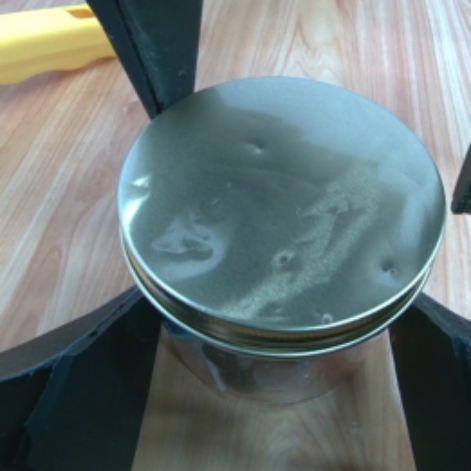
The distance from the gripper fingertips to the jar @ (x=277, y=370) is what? about 44 millimeters
